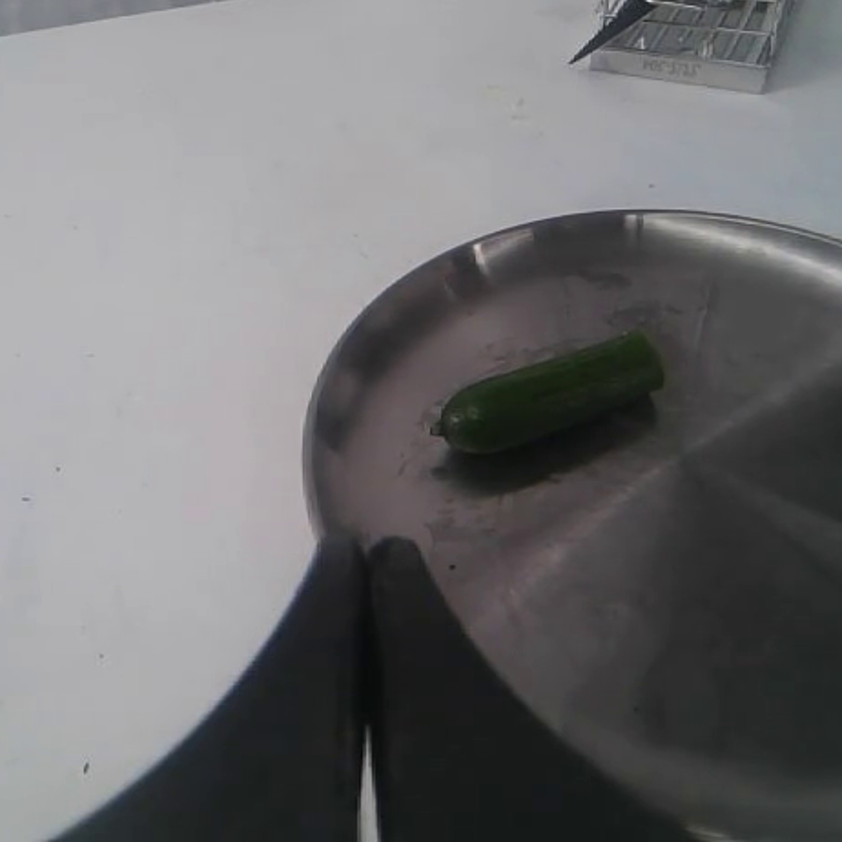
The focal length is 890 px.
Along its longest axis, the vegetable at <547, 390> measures 8.6 centimetres.
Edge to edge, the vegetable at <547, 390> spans 2.6 centimetres.
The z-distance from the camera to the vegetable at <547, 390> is 30.6 centimetres.
